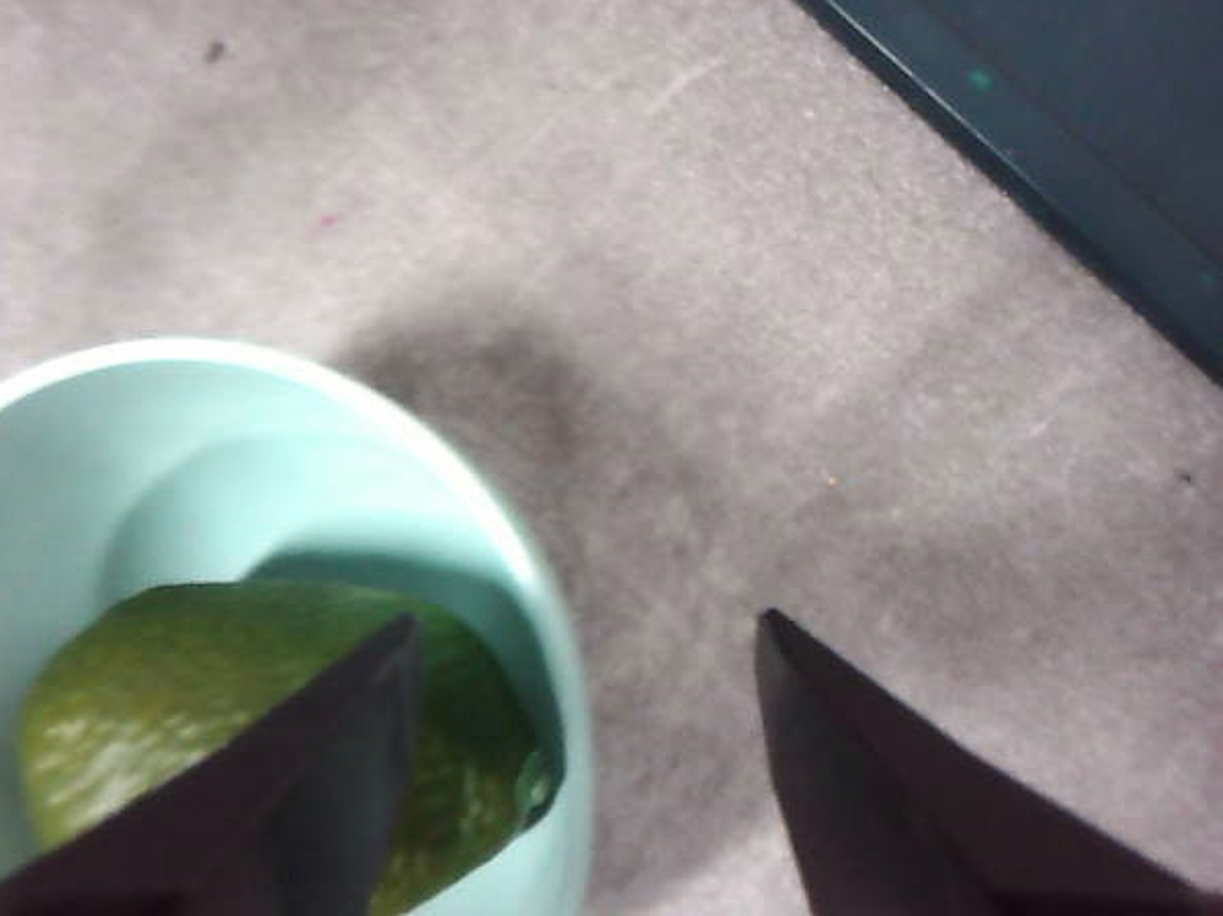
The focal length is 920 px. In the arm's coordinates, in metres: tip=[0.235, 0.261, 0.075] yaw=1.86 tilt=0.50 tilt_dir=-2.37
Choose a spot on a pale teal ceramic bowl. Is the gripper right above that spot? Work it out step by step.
Pale teal ceramic bowl: pixel (128, 466)
Where the gripper would land: (591, 643)
Error right in the image ~ -0.084 m
Error up in the image ~ 0.023 m
Image right, in the arm's axes = (cos(yaw), sin(yaw)) = (cos(1.86), sin(1.86)) = (-0.285, 0.958)
Image up, in the arm's axes = (-sin(yaw), cos(yaw)) = (-0.958, -0.285)
Move = error right * image right + error up * image up = -0.084 * (-0.285, 0.958) + 0.023 * (-0.958, -0.285) = (0.002, -0.087) m
Target = tip + move = (0.235, 0.261) + (0.002, -0.087) = (0.237, 0.174) m
Length of the move = sqrt(0.002**2 + (-0.087)**2) = 0.087 m
Lined up (within 0.02 m)? 0.087 >= 0.02, so no
